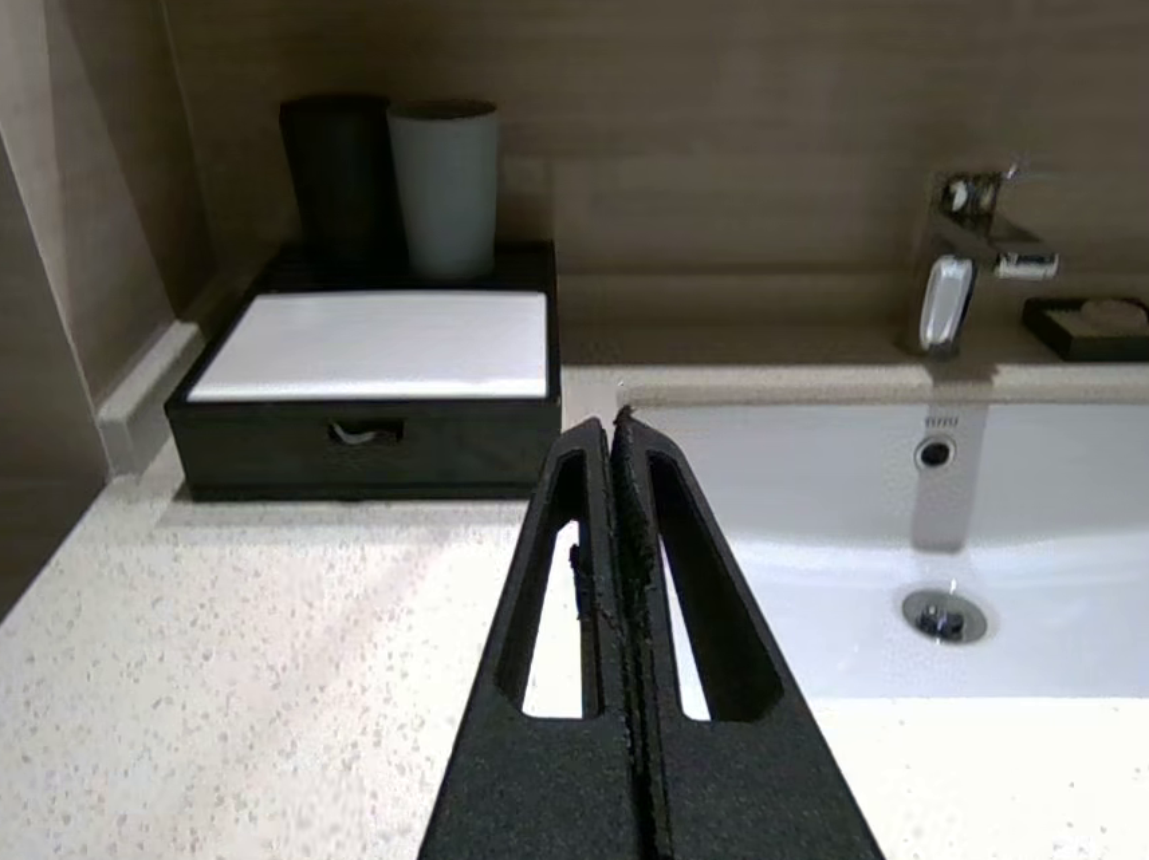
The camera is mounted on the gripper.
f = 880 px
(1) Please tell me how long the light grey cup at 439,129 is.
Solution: 0.122 m
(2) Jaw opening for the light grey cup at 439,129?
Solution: 0.065 m
